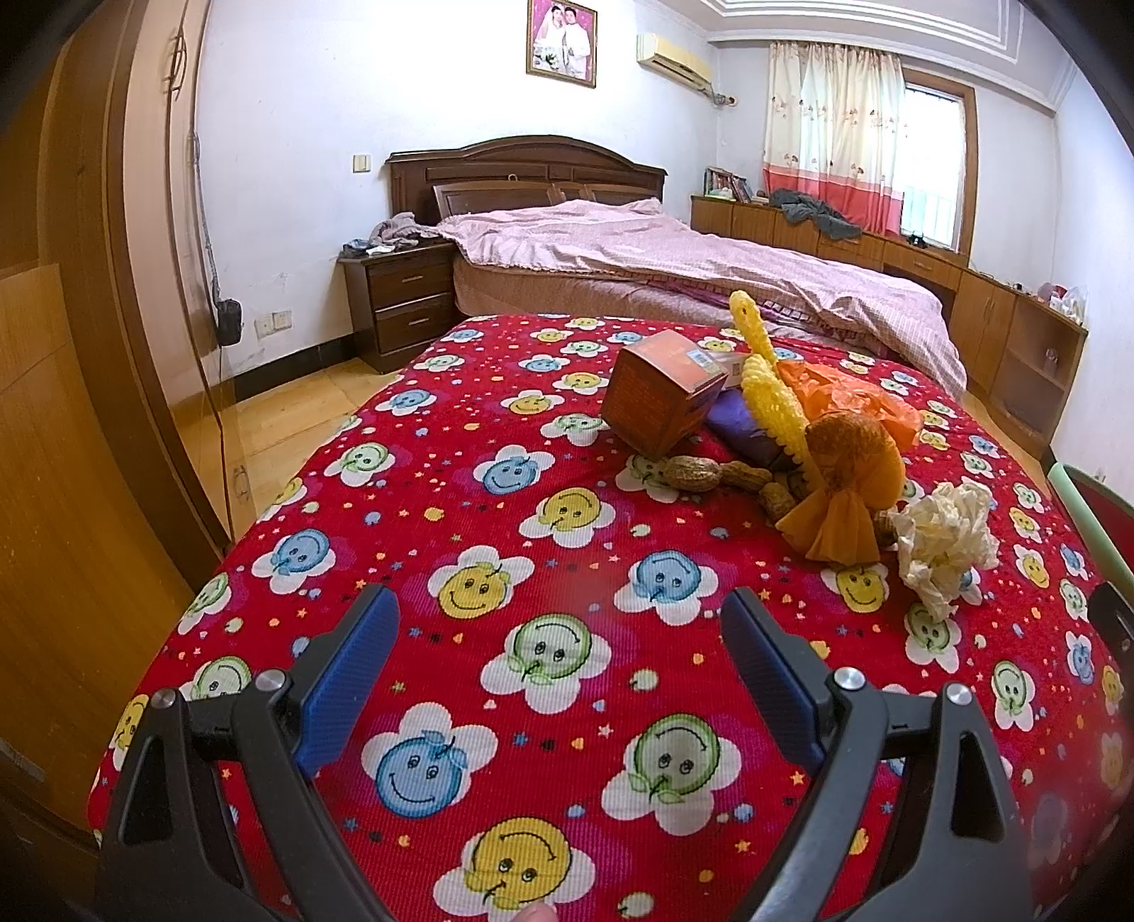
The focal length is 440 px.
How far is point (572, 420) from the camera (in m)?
0.26
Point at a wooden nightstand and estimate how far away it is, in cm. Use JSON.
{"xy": [399, 296], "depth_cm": 161.4}
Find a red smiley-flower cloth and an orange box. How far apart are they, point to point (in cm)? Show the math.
Red smiley-flower cloth: pixel (560, 737), depth ~ 11.2 cm
Orange box: pixel (663, 389), depth ~ 20.0 cm
Offset across the image ~ 12.7 cm
Depth offset = 20.0 - 11.2 = 8.8 cm
Total distance = sqrt(offset across the image**2 + depth offset**2) = sqrt(12.7**2 + 8.8**2) = 15.5 cm
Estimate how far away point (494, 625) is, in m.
0.15
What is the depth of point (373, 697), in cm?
11.9
